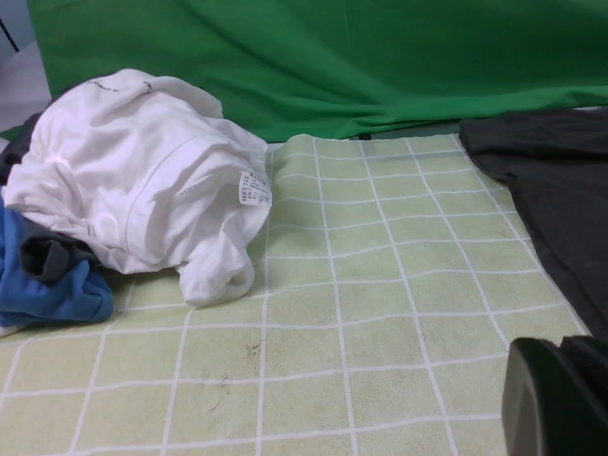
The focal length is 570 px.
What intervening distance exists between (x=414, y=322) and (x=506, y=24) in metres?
0.38

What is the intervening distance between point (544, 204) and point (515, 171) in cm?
5.1

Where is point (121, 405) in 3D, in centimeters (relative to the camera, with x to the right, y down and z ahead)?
(-10.1, 9.9, 32.2)

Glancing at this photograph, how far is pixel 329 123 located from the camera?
616 mm

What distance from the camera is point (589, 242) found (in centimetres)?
40.3

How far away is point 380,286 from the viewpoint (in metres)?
0.39

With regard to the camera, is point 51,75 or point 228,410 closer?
point 228,410

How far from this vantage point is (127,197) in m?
0.40

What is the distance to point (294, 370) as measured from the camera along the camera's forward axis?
0.33 meters

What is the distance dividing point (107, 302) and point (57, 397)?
69 mm

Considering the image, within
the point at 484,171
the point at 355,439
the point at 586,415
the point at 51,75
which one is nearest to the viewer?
the point at 586,415

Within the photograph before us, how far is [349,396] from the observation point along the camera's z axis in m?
0.31

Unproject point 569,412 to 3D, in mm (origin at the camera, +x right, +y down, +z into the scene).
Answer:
(41, 29, 87)

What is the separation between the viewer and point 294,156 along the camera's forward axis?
575 millimetres

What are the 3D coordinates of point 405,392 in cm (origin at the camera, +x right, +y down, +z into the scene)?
(5.5, 9.1, 31.1)

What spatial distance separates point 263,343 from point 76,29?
0.42m

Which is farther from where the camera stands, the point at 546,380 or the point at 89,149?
the point at 89,149

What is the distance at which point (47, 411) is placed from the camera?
324 millimetres

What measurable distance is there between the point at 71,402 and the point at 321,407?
14.0cm

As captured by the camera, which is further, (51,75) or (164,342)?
(51,75)

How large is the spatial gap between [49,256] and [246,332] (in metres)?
0.13

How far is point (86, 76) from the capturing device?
0.62 m

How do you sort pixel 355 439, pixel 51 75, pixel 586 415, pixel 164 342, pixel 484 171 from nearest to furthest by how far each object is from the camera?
pixel 586 415 → pixel 355 439 → pixel 164 342 → pixel 484 171 → pixel 51 75
